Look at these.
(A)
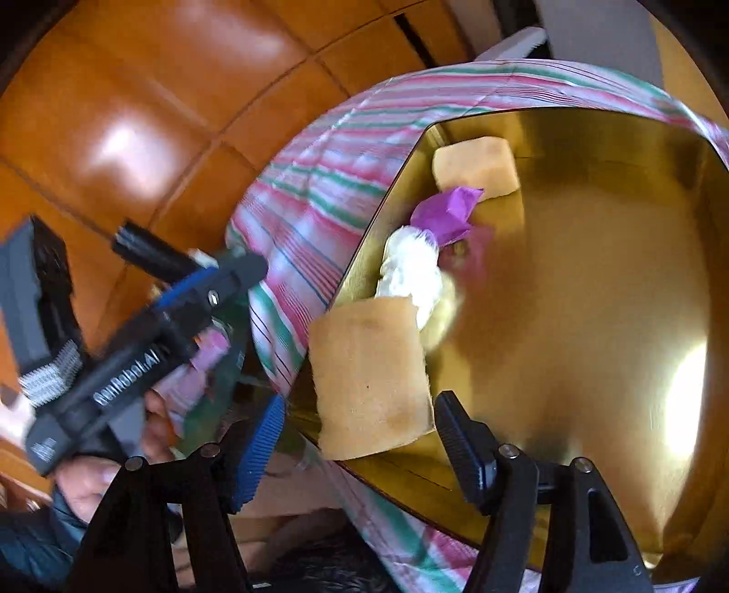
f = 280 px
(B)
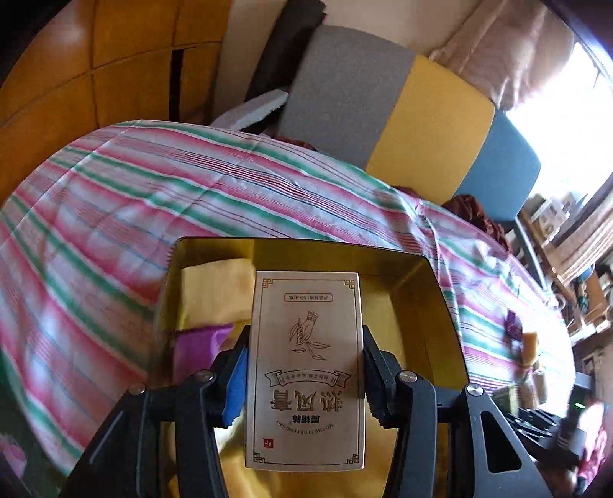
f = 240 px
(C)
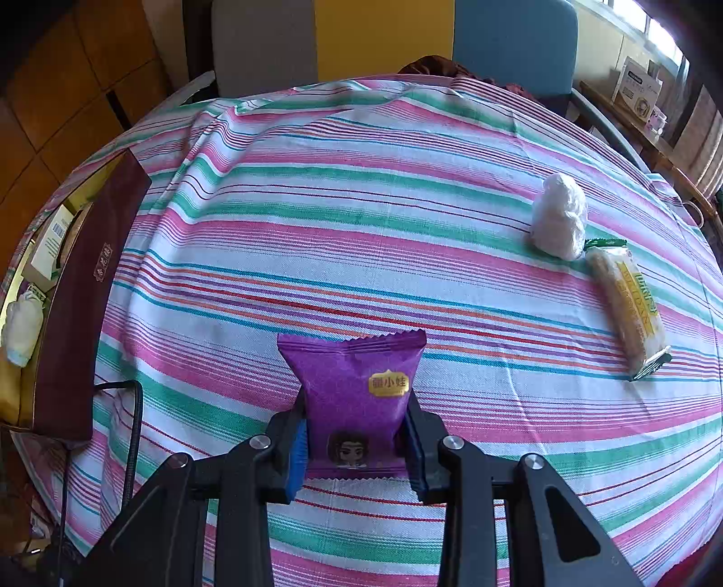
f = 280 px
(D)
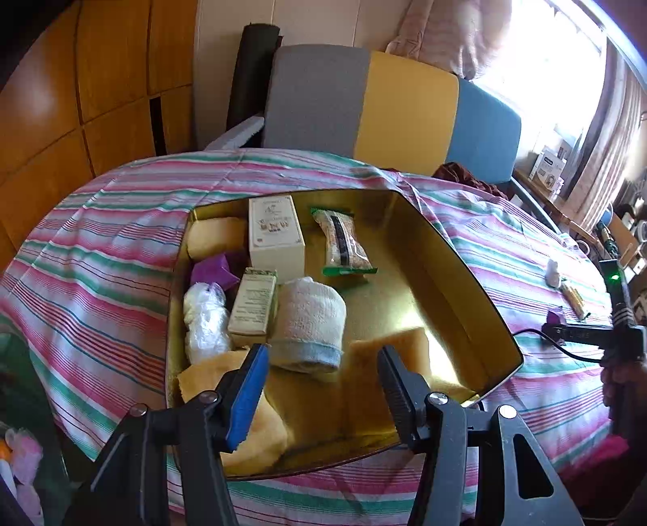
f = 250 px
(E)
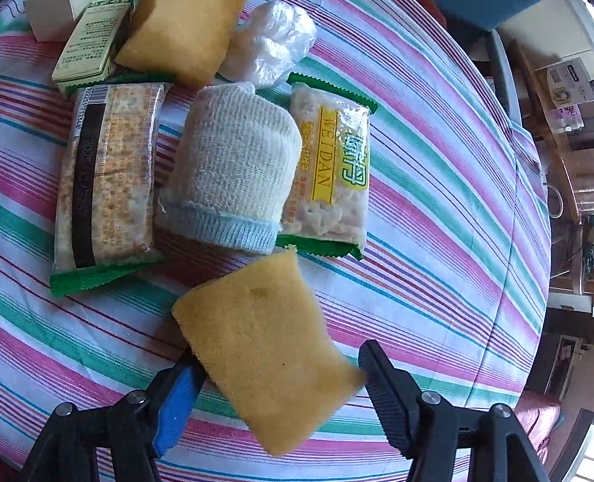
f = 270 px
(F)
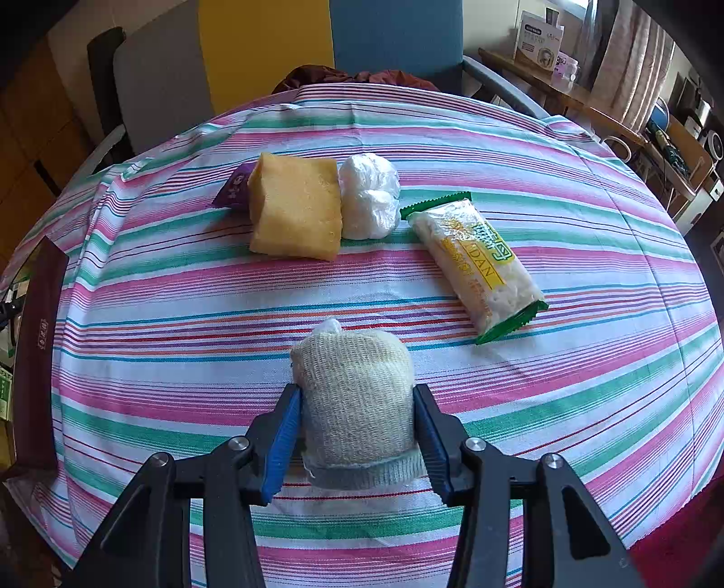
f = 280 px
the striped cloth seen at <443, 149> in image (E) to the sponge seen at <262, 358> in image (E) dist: 229 mm
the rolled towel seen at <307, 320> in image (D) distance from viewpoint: 178 mm
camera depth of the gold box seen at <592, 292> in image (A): 125 mm
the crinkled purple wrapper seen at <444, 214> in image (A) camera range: 172 mm
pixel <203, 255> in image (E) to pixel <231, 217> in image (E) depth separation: 30 mm
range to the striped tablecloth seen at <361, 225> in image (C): 167 mm
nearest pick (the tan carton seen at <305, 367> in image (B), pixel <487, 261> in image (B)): The tan carton seen at <305, 367> in image (B)
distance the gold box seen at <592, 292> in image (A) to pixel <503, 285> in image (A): 61 mm
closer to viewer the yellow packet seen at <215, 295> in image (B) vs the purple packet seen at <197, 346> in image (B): The purple packet
